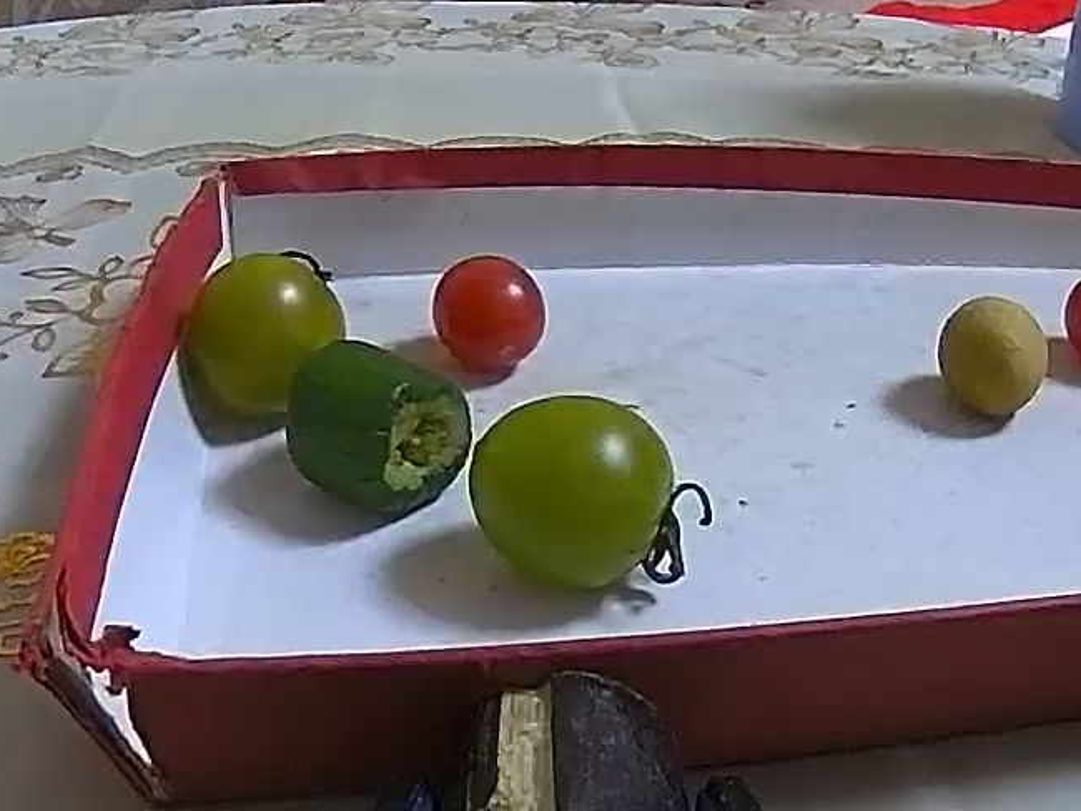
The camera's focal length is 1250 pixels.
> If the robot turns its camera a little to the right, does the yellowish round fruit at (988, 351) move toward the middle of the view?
yes
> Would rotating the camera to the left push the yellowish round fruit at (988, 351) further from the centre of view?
yes
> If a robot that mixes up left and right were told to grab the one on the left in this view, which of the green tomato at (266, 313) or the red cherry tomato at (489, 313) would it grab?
the red cherry tomato
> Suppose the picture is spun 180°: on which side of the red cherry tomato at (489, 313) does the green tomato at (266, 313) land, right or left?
right
